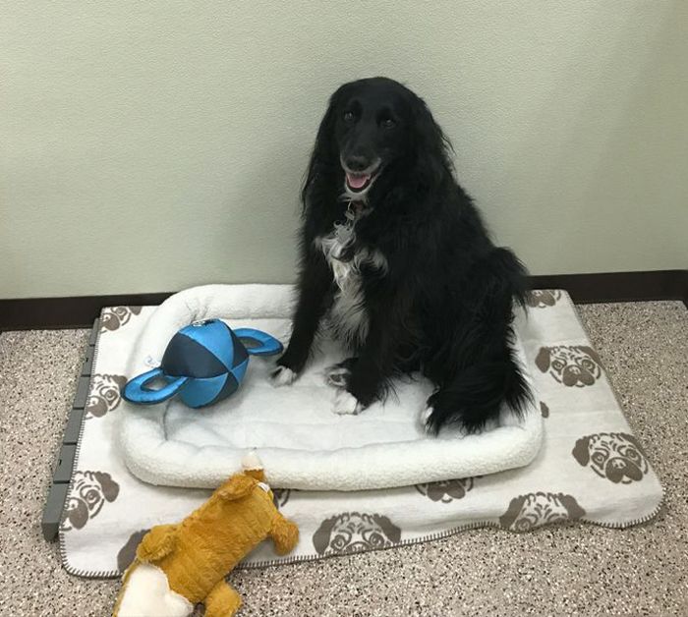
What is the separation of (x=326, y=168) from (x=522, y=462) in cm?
78

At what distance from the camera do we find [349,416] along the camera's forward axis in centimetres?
153

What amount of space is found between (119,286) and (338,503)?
0.91 meters

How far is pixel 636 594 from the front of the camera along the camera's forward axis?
1273mm

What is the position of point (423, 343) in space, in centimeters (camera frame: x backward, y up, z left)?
(-157, -9, -20)

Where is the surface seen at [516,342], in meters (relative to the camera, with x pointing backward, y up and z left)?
(-1.61, -0.09, -0.45)

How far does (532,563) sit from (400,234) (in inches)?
29.5

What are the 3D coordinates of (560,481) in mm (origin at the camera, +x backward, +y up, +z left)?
(-1411, -394, -492)

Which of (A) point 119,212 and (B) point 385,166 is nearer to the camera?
(B) point 385,166

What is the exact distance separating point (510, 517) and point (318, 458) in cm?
44

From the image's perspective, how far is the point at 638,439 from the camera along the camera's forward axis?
1.56 metres

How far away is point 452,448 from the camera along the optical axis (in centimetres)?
135

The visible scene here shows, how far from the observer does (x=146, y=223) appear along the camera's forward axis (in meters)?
1.65

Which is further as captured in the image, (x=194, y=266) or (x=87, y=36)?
(x=194, y=266)

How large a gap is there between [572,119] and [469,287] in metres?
0.51

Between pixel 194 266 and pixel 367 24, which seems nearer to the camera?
pixel 367 24

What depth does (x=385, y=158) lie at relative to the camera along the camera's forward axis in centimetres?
123

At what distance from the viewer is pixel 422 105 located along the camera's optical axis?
128cm

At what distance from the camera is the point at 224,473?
1286mm

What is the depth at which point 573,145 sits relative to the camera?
163cm

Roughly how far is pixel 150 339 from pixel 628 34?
4.48 ft
